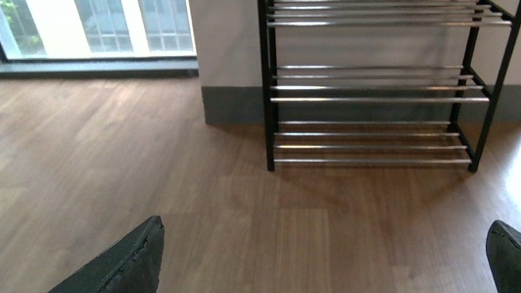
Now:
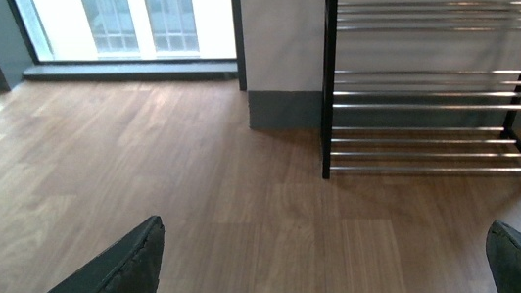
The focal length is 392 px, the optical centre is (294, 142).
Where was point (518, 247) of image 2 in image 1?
on the gripper
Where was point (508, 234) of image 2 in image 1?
on the gripper
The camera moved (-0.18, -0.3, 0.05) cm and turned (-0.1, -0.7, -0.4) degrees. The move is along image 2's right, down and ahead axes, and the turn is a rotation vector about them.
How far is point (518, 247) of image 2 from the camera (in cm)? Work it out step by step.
Match in image 1: it moves with the camera, so can't triangulate
Depth ≈ 8.6 cm
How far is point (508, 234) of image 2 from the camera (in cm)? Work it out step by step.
Match in image 1: it moves with the camera, so can't triangulate
Depth ≈ 9.1 cm
